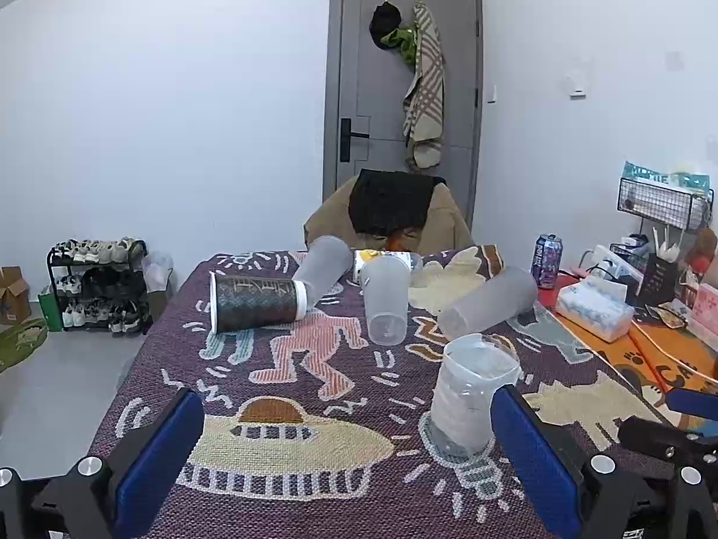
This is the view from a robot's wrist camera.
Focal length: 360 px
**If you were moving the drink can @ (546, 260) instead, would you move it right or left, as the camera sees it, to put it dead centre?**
left

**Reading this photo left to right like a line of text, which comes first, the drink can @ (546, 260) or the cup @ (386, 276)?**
the cup

